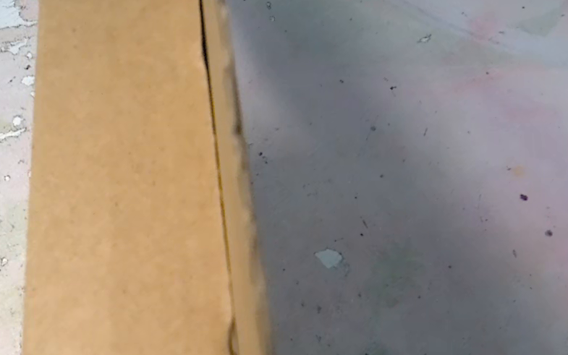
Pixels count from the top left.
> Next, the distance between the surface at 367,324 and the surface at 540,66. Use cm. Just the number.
17.2
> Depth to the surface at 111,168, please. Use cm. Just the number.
9.3
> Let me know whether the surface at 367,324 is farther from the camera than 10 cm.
Yes
